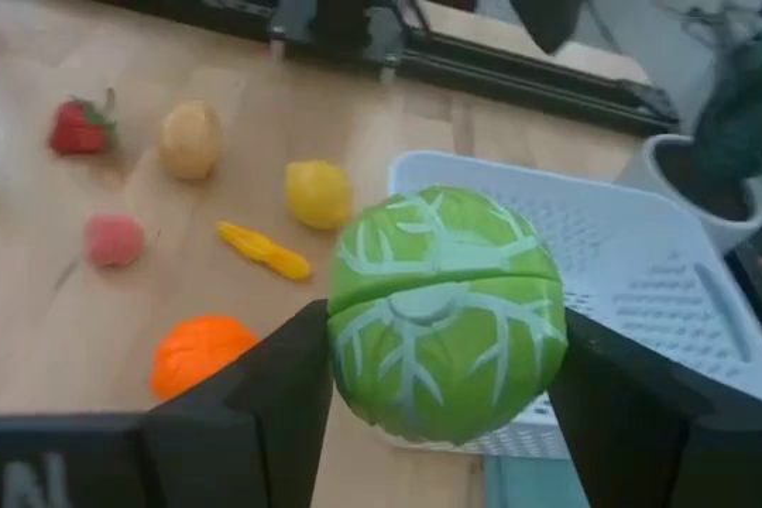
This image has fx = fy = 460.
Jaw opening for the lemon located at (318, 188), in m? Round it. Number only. 0.04
